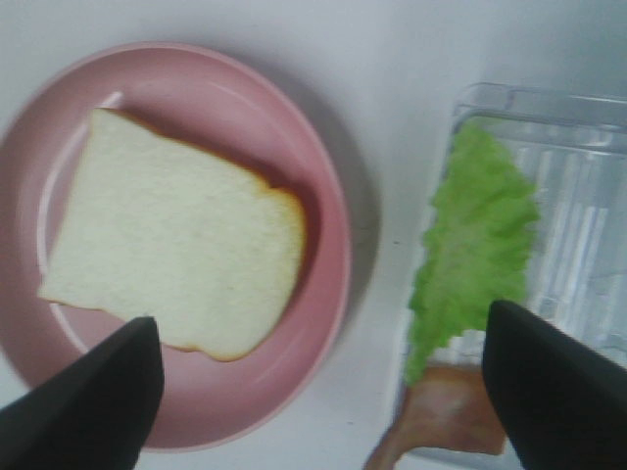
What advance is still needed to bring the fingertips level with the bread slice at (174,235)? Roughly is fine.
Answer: approximately 13 centimetres
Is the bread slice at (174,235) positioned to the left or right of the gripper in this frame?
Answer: left
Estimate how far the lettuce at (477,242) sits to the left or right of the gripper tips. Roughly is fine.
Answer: right by 8 centimetres
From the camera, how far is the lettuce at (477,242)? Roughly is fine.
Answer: approximately 24 centimetres
